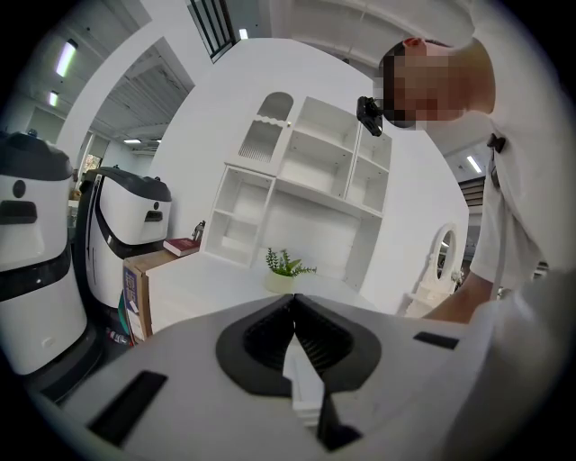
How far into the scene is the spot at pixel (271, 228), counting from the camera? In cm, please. 98.3 centimetres.
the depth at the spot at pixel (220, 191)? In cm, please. 66.3 centimetres.
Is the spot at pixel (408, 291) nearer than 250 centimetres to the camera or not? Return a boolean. True
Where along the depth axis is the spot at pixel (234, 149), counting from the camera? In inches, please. 25.6 inches.
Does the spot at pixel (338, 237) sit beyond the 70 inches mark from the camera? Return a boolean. False
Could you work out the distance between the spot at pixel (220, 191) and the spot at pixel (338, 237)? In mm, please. 859 millimetres.
